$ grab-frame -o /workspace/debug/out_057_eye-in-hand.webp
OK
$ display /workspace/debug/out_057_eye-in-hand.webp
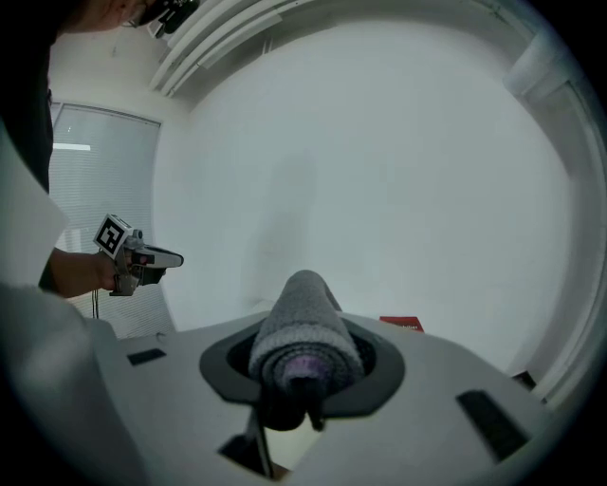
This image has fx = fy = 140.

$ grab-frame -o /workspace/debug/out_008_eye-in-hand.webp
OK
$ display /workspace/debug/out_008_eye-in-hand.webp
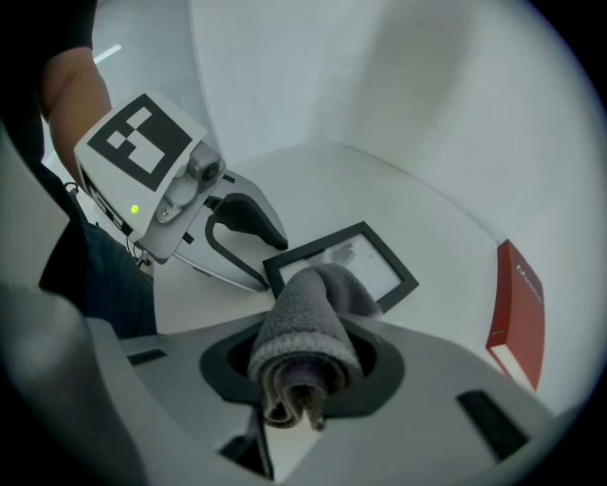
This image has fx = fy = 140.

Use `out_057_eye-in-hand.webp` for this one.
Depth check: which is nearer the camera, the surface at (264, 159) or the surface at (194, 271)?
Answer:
surface at (264, 159)
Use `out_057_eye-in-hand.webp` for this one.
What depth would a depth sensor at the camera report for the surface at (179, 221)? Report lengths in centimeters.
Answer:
115.3
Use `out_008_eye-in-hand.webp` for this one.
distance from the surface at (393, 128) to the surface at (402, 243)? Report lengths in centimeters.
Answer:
33.6
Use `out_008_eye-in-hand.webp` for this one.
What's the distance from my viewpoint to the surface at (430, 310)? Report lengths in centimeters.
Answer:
13.2
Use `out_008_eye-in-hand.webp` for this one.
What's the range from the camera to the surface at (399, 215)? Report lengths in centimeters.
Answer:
22.9
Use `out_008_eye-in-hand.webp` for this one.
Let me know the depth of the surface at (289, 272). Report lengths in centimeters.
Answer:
16.4
